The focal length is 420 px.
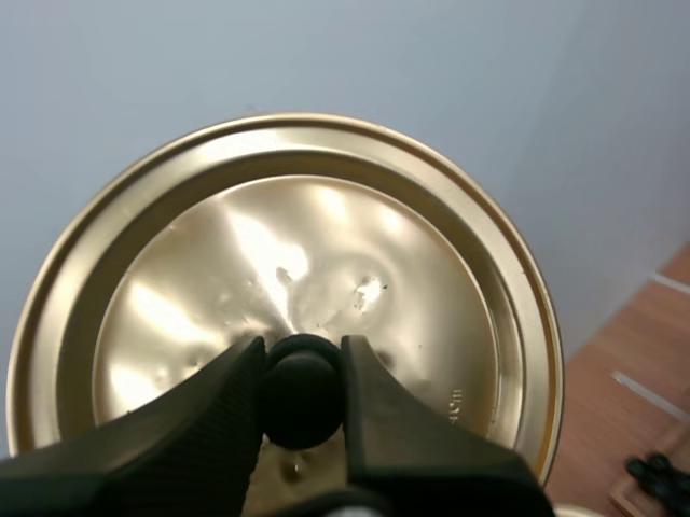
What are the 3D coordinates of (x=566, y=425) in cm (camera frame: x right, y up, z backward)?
(27.4, -21.7, -53.3)

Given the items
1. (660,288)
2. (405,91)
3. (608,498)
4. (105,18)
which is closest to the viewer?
(105,18)

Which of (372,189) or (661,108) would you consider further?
(661,108)

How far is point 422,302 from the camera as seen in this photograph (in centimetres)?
15.7

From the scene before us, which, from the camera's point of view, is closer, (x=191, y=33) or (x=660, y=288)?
(x=191, y=33)

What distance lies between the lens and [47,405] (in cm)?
13.5

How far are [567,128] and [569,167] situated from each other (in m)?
0.04

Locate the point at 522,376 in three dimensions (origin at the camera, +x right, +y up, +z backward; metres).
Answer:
(0.060, -0.042, -0.149)

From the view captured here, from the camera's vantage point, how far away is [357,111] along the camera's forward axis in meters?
0.32

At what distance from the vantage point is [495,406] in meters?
0.15

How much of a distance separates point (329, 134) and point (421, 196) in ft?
0.13

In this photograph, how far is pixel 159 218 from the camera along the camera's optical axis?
15.1cm

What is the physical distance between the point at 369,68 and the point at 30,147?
229mm

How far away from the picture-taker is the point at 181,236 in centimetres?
15.4

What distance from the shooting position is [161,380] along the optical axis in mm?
146

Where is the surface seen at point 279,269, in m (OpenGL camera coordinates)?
(-0.027, -0.005, -0.154)

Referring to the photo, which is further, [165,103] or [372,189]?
[165,103]

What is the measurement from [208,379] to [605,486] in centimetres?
54.4

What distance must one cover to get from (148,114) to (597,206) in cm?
48.7

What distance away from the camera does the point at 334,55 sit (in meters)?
0.30

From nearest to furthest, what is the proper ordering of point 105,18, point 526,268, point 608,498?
point 526,268
point 105,18
point 608,498

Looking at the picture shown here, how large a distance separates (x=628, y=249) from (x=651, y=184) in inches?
3.47

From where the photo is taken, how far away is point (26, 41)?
228 mm
